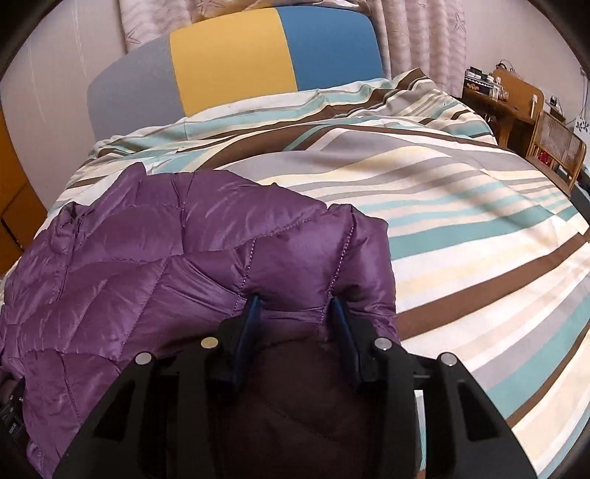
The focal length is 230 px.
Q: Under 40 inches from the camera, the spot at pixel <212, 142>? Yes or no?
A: Yes
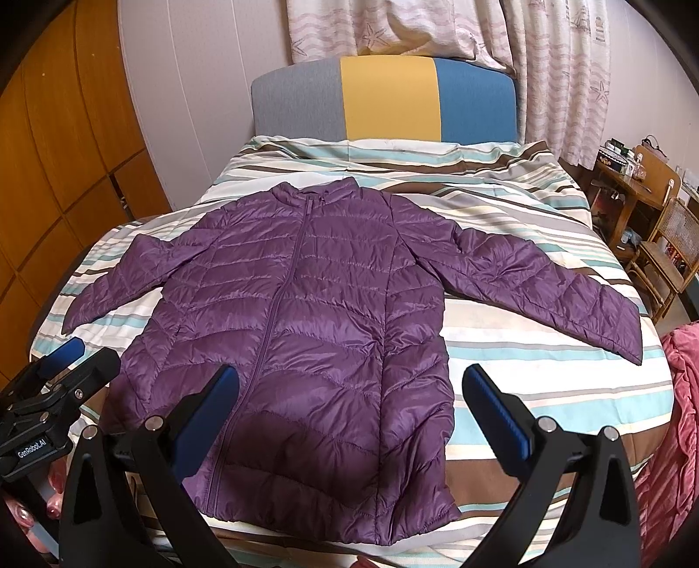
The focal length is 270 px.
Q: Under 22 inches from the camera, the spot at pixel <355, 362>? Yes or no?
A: Yes
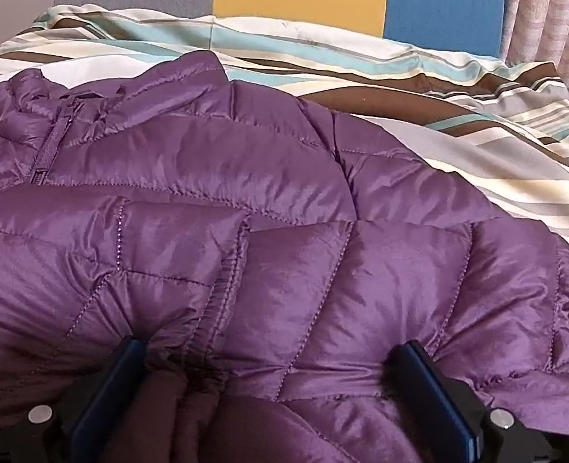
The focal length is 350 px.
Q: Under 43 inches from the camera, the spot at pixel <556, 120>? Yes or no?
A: Yes
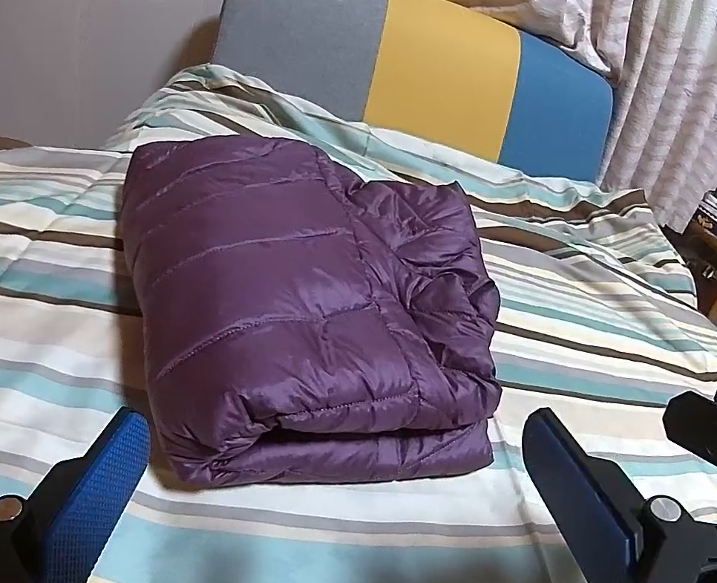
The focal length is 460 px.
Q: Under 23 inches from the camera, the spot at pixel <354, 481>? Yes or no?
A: Yes
